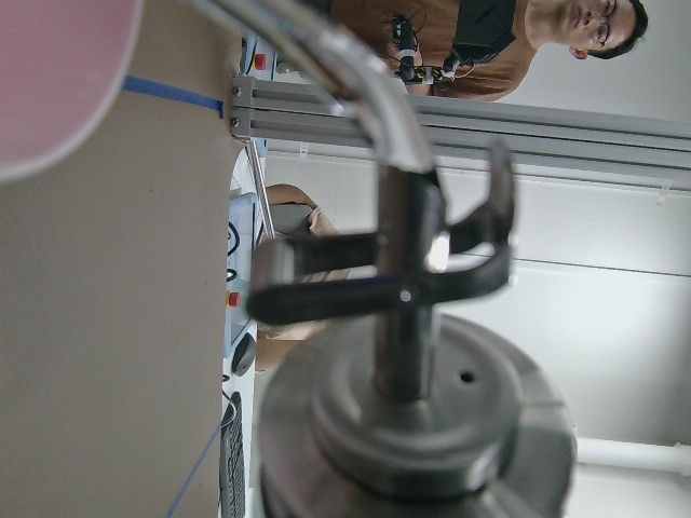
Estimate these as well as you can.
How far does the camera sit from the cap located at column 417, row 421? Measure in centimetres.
14.5 cm
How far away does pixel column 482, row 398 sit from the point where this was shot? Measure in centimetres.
15.1 cm
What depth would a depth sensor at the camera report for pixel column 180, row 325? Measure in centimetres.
47.7 cm
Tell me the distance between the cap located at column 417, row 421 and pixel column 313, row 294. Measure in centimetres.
5.1 cm
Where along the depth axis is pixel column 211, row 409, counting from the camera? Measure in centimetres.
61.1 cm
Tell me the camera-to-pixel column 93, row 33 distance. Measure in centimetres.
8.5 cm
